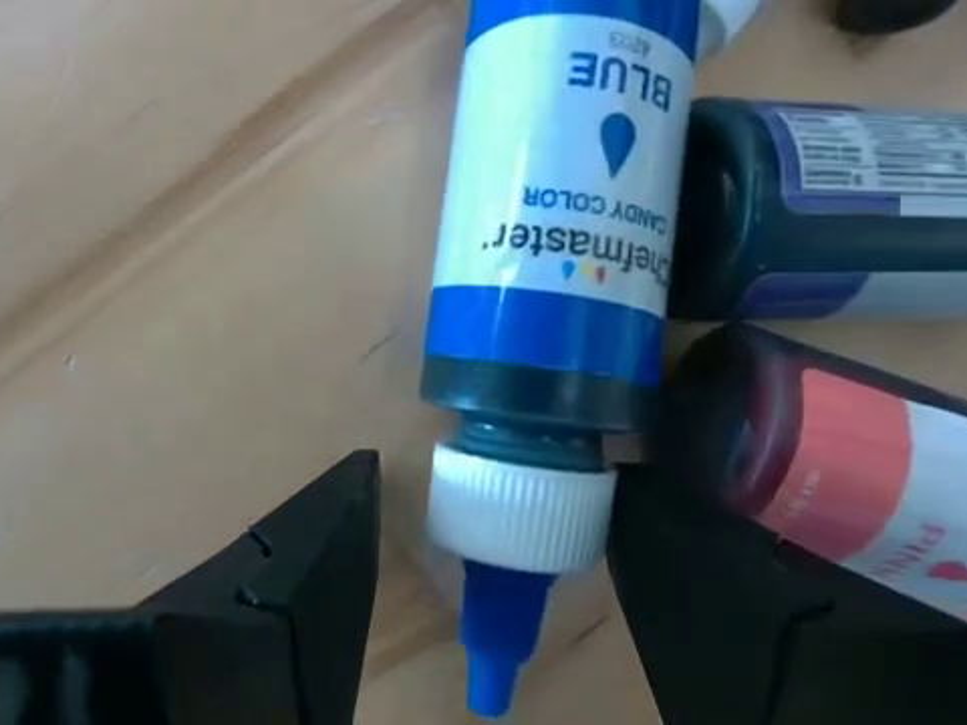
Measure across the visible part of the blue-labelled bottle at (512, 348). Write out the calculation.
Real size ≈ 3.3 cm
Endpoints: (426, 339), (660, 366)
Size in the image = √((660 − 426)² + (366 − 339)²) = 236 px
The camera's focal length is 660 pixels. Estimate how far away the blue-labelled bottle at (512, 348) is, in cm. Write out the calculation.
Distance = focal length × real size ÷ size in the image = 660 × 3.3 ÷ 236 = 9.2 cm
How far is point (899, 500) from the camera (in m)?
0.093
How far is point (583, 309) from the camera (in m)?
0.084
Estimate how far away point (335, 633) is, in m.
0.073
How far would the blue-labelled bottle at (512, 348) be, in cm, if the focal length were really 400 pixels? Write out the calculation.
Distance = focal length × real size ÷ size in the image = 400 × 3.3 ÷ 236 = 5.6 cm
